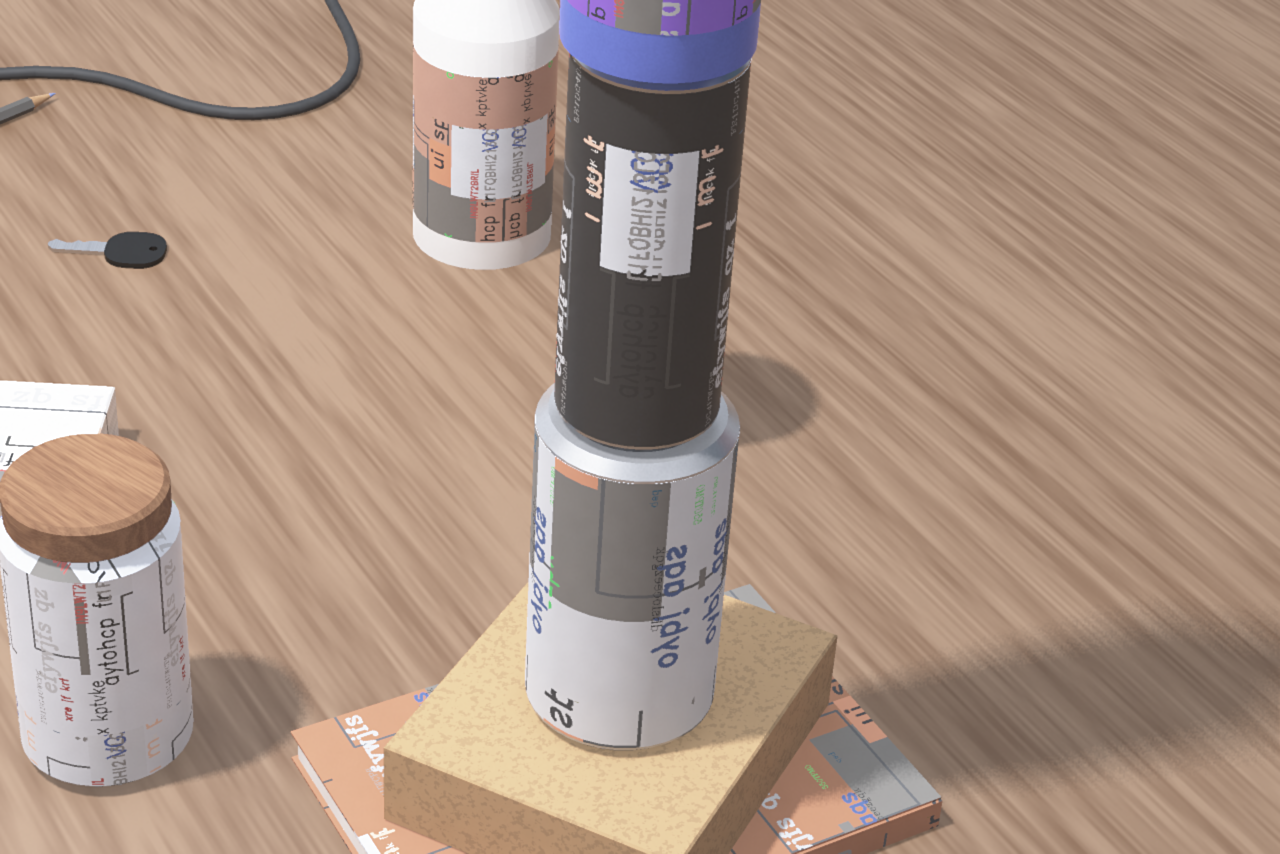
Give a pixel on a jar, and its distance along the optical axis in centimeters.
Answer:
(95,609), 84.5 centimeters

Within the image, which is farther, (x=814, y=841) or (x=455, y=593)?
(x=455, y=593)

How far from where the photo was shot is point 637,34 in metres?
0.70

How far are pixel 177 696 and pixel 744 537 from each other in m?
0.26

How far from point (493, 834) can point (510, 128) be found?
1.324 ft

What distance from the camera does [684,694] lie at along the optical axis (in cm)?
84.9

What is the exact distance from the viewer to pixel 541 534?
821mm

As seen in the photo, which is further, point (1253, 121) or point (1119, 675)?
point (1253, 121)

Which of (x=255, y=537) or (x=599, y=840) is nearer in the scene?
(x=599, y=840)

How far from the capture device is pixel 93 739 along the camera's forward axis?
87.9 cm

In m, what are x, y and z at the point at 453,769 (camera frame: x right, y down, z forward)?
(-0.063, 0.115, 0.847)

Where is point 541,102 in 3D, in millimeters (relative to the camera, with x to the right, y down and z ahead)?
(-45, -148, 1153)

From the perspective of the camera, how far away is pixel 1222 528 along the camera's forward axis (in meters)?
1.06

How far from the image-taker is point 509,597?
997mm

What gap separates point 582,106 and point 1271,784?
394 mm

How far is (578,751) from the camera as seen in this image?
85.8 centimetres

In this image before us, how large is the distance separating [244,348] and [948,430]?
0.31 meters

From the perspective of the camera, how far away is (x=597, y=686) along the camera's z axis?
2.750ft
